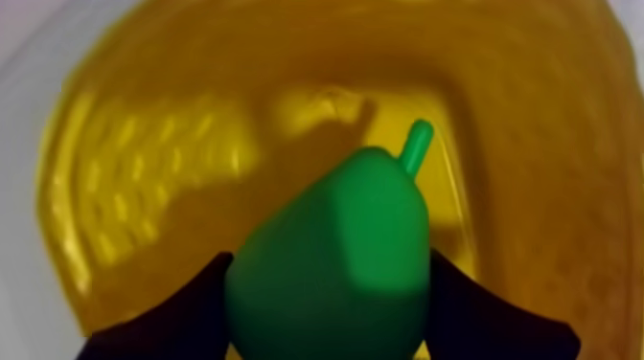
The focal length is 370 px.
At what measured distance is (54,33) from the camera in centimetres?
25.2

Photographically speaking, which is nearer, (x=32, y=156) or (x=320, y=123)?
(x=320, y=123)

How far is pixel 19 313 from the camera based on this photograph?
33.5 centimetres

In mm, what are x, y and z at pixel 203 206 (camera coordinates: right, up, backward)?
(-62, -12, -187)

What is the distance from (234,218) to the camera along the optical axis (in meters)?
0.194

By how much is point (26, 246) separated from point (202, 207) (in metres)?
0.293

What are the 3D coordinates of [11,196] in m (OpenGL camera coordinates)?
(-0.347, -0.015, -0.305)

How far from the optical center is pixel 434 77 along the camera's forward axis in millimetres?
179

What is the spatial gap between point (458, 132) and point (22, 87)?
0.396 metres

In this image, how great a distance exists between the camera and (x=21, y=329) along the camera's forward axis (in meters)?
0.337

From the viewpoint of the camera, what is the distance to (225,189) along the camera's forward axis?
0.192 metres

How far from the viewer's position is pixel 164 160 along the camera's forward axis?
0.567ft

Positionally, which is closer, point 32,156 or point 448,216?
point 448,216

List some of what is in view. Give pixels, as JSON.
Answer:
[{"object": "yellow basket", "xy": [144, 163]}, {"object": "green pear", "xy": [331, 258]}]

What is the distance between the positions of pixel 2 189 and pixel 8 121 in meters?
0.081

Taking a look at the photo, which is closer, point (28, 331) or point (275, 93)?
point (275, 93)

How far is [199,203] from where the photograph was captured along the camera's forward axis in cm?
18.6
